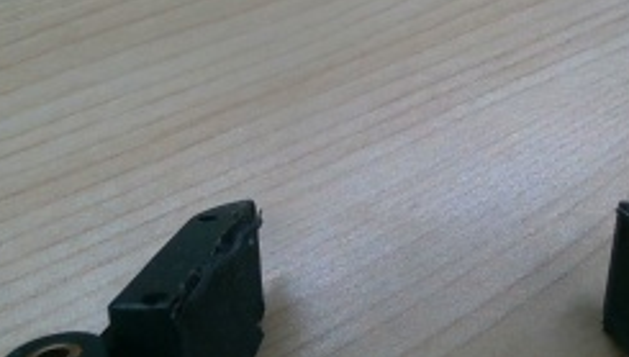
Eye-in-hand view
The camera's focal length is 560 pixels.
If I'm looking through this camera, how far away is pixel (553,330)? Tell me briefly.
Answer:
About 3.9 inches from the camera.
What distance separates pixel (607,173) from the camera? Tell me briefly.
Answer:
Somewhere near 4.5 inches.
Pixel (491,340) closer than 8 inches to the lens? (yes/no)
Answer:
Yes.
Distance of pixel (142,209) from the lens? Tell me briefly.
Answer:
Around 4.8 inches.
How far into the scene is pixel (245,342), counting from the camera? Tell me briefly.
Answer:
Approximately 3.5 inches.
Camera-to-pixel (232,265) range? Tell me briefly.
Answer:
It's roughly 3.2 inches from the lens.
